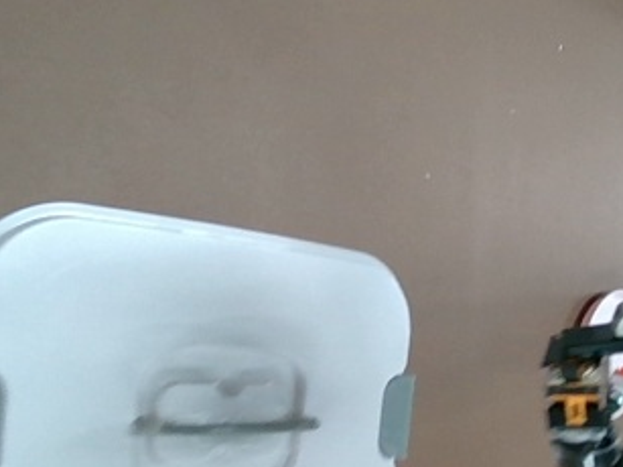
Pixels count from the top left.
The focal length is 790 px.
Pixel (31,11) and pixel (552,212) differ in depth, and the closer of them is pixel (31,11).
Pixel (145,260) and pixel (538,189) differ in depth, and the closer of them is pixel (145,260).
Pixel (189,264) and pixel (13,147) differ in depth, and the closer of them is pixel (189,264).
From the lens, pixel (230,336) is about 0.495 m away.
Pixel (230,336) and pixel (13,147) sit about 0.206 m from each other.
